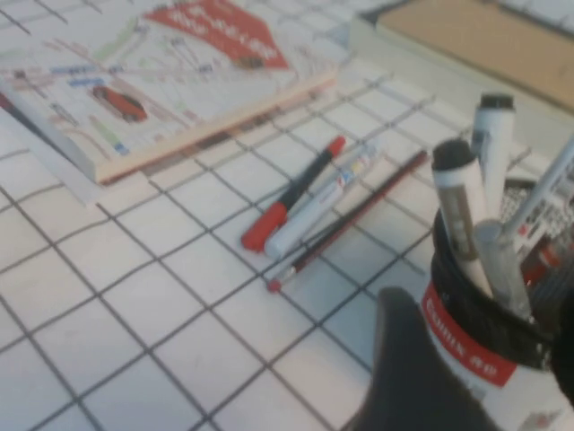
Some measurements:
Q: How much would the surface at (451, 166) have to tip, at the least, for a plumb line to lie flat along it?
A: 34°
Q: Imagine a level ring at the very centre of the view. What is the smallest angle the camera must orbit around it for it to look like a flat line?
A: 43°
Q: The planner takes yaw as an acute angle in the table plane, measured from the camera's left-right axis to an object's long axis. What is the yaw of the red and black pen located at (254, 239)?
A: 60°
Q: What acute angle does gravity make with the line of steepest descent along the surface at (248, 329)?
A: 90°
